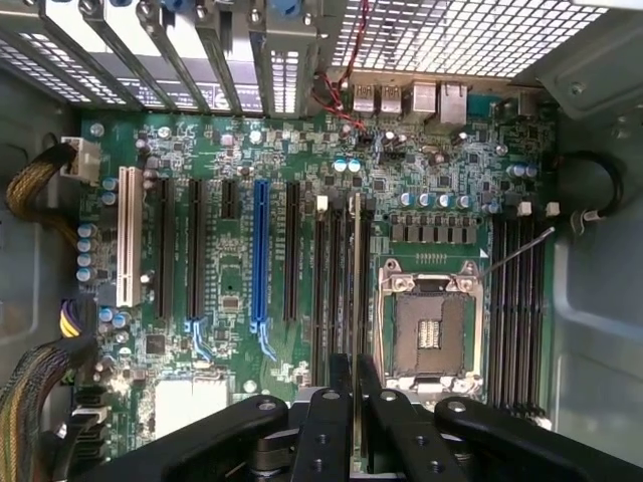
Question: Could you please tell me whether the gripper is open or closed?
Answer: Closed, or nearly so

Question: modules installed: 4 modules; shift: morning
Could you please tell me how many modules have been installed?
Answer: 4 modules have been installed.

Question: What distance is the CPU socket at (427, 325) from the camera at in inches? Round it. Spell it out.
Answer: Eleven inches

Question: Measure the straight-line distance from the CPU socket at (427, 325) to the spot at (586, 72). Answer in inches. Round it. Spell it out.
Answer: Seven inches

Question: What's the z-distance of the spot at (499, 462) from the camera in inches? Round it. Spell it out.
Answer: Four inches

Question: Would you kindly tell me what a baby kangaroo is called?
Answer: A baby kangaroo is called a joey.

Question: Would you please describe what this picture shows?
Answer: A black gripper reaches into a metal computer case containing a green motherboard with expansion slots, memory slots, a processor socket and bundles of cables.

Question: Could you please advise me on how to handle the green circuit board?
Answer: Hold it by its edges and avoid touching the contacts or pressing on the small components.

